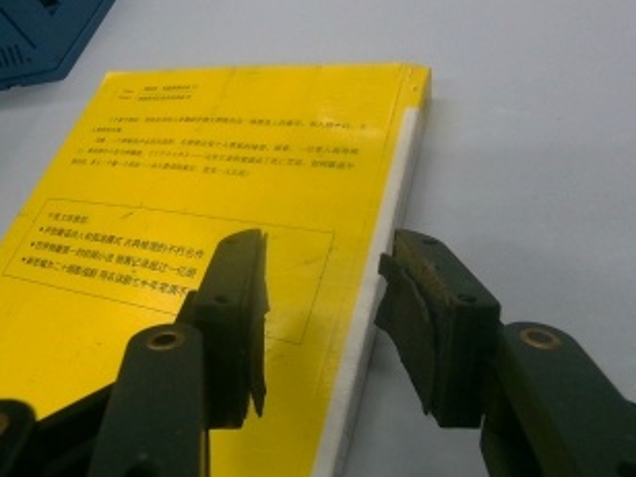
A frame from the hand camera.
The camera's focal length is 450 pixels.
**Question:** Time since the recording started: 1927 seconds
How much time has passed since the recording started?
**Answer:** 1927 seconds have passed since the recording started.

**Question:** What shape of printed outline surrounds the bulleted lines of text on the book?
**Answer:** A thin rectangular box

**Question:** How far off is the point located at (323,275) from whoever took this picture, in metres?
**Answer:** Approximately 0.123m.

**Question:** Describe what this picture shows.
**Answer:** A dark two-jawed gripper is positioned over the edge of a yellow book with printed text, lying on a pale surface with part of a blue object in the upper left corner.

